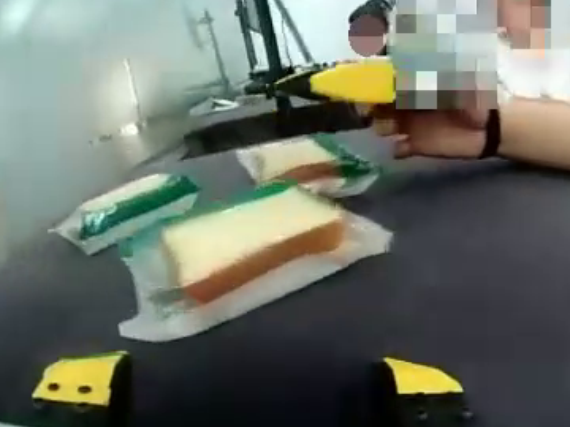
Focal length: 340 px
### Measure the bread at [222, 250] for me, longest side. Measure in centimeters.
9.8 centimetres

